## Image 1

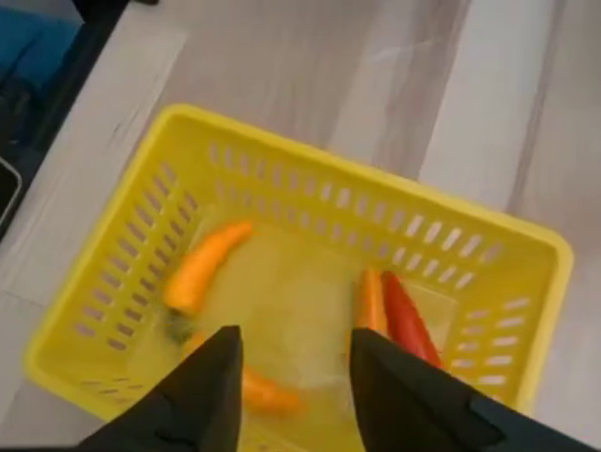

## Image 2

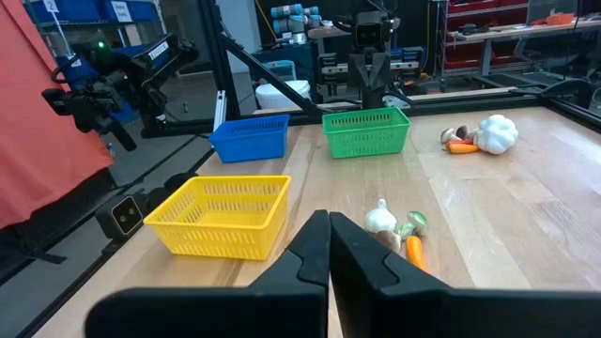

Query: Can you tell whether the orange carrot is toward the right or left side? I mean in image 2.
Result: Right
